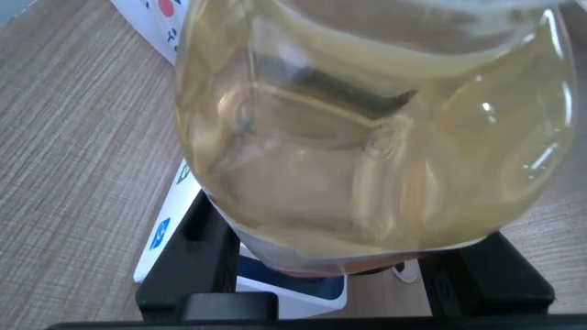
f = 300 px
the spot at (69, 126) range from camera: 0.18 meters.
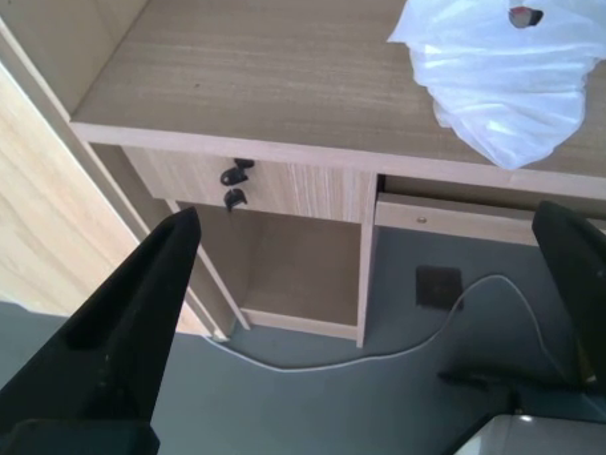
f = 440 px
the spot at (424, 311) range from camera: 1.04 meters.
